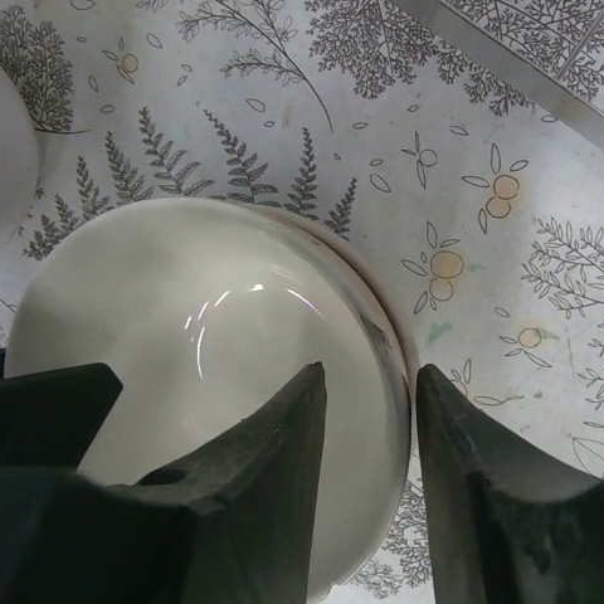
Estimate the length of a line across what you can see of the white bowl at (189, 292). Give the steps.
Physical size: about 11.2 cm
Edges: (41, 269), (405, 468)
Apparent size = sqrt((405 - 41)^2 + (468 - 269)^2) = 415 px
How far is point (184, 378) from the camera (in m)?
0.19
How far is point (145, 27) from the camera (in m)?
0.22
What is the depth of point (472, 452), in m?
0.09
